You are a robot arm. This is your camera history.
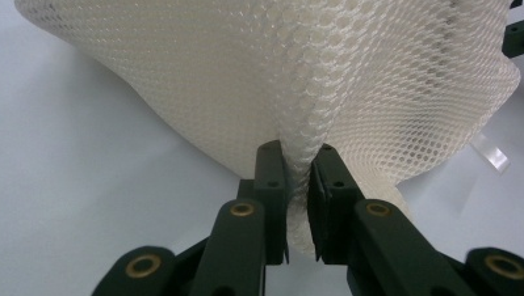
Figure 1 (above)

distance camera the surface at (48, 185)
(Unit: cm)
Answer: 13 cm
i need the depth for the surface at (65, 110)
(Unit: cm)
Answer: 15 cm
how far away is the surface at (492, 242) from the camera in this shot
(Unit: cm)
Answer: 18 cm
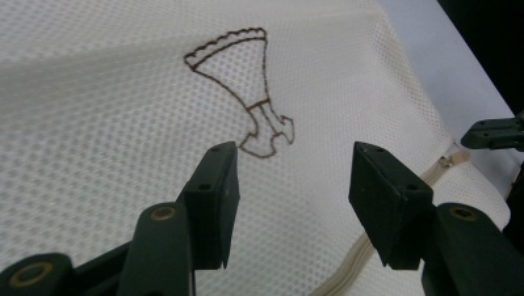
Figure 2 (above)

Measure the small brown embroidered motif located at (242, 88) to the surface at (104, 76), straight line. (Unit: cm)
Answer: 8 cm
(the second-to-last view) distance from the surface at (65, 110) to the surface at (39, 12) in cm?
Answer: 5 cm
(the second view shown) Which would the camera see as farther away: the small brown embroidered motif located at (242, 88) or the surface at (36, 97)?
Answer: the small brown embroidered motif located at (242, 88)
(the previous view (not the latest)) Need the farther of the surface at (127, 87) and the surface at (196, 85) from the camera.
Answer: the surface at (127, 87)
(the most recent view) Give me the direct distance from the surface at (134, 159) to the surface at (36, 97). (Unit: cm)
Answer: 5 cm
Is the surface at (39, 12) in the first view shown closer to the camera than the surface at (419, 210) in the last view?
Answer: no
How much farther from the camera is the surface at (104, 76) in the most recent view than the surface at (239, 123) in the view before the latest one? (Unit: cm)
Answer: 2 cm
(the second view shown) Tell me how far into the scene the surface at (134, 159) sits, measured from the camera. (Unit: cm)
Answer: 14 cm
